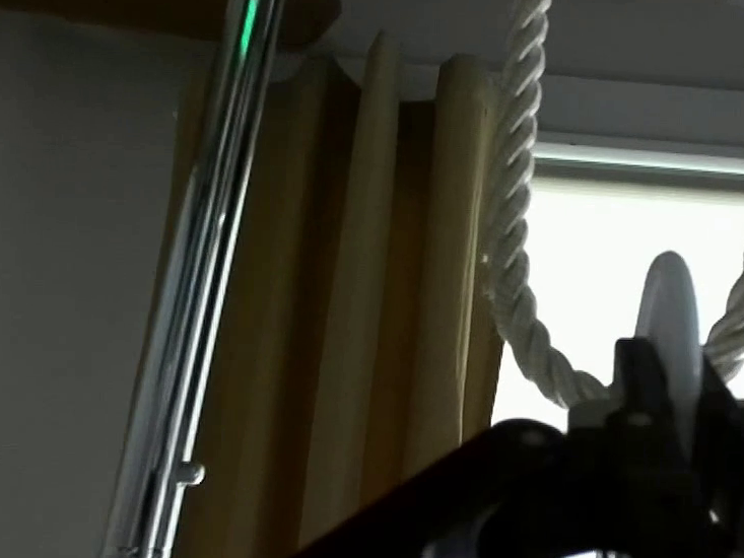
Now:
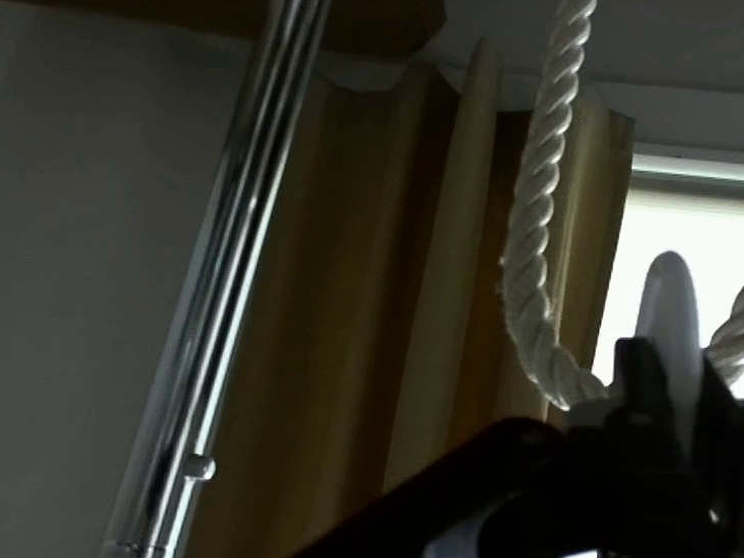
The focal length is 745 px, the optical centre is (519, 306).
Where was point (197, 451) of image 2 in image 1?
[185, 459]
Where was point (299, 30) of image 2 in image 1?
[249, 59]
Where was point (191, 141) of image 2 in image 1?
[71, 136]
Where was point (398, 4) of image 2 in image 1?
out of view
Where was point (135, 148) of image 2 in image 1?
[7, 144]
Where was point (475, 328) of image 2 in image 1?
[389, 317]
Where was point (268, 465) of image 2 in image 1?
hidden
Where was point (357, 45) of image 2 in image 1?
hidden
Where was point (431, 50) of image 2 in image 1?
[327, 41]
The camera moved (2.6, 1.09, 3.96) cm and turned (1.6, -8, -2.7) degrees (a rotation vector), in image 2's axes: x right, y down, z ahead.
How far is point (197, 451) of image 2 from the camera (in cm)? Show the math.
Same point in image 1: (185, 459)
Lens distortion: small
Corrected for the turn = (185, 459) rotated by (-1.6, 8, 2.7) degrees = (295, 460)
Parallax in x = 295 - 197 = 98 px
Pixels from centre = 295 - 519 = -224 px
Depth = (focal length * move right - pixels from centre * move ahead) / parallax = (745 * 2.6 - (-224) * 3.96) / 98 = (1937 - (-887.04)) / 98 = 2824.04 / 98 = 28.8 cm
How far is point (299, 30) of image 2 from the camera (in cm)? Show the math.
Same point in image 1: (249, 59)
Lens distortion: small
Corrected for the turn = (249, 59) rotated by (-1.6, 8, 2.7) degrees = (374, 81)
Parallax in x = 374 - 299 = 75 px
Pixels from centre = 374 - 519 = -145 px
Depth = (focal length * move right - pixels from centre * move ahead) / parallax = (745 * 2.6 - (-145) * 3.96) / 75 = (1937 - (-574.2)) / 75 = 2511.2 / 75 = 33.5 cm
